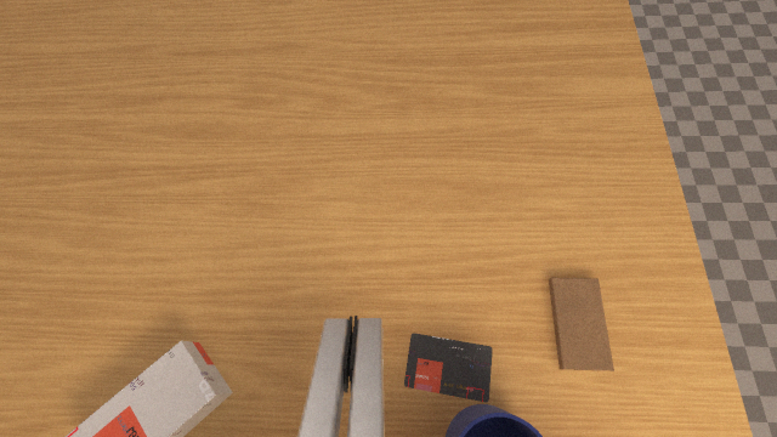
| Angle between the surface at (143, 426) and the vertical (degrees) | 90 |
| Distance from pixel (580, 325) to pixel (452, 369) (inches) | 5 |
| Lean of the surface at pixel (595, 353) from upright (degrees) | 90 |
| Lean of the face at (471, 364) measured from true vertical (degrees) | 90 |
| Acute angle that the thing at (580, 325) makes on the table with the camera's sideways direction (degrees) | 88 |
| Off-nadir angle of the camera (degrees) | 22 |
